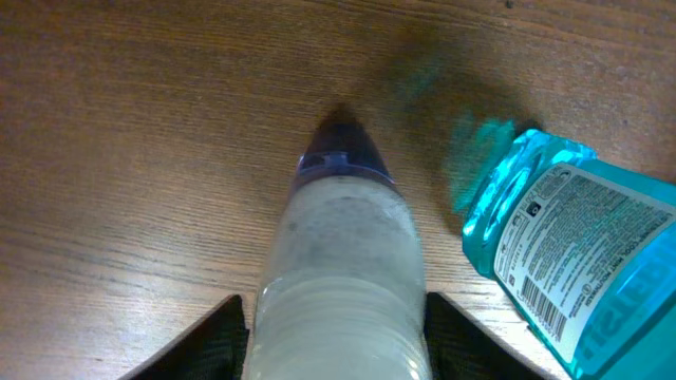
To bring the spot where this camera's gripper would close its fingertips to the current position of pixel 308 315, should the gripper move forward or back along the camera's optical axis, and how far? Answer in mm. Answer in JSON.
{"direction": "back", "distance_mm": 19}

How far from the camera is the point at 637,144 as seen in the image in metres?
0.185

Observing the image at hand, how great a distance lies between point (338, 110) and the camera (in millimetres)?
178

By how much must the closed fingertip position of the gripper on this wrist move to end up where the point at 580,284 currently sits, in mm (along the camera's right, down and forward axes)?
(79, -4, 14)

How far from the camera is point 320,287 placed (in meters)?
0.080

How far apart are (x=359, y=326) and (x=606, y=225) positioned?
0.093 metres

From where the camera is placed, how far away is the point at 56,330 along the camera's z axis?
0.224 m

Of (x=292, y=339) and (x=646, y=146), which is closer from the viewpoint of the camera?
(x=292, y=339)

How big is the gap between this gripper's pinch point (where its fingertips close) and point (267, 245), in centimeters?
11.6

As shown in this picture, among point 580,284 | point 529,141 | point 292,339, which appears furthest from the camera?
point 529,141

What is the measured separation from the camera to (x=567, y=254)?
0.382 ft

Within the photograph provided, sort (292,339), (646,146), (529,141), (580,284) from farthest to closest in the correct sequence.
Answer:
(646,146) → (529,141) → (580,284) → (292,339)

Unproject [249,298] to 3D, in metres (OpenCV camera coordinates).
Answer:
(-0.057, 0.068, 0.216)

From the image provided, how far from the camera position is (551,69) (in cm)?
17.2

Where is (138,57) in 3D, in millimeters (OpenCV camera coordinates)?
(-100, -66, 169)

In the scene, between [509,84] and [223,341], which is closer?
[223,341]

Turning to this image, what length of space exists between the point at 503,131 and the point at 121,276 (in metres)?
0.239

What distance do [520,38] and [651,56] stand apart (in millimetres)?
68

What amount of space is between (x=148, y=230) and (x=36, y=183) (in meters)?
0.065

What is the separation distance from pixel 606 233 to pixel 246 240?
0.557 ft

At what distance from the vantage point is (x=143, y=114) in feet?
0.584

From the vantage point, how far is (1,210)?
19.5 centimetres

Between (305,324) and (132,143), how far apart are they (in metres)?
0.160

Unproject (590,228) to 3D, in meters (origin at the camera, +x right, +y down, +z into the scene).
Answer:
(0.084, 0.013, 0.114)

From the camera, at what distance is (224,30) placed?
0.165 metres

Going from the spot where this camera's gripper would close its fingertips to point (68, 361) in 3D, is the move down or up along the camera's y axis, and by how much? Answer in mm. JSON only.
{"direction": "down", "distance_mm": 83}

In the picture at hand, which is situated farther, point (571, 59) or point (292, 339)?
point (571, 59)
